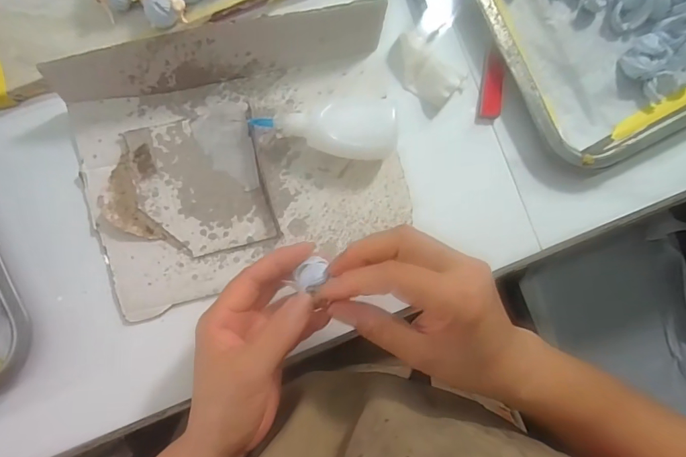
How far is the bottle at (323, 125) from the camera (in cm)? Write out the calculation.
Edge pixels: (250, 126), (397, 126)
Physical size ≈ 10.8 cm
Size in pixels = 397 − 250 = 147 px
Focal length ≈ 440 px
Depth = focal length × physical size ÷ size in pixels = 440 × 10.8 ÷ 147 = 32.3 cm
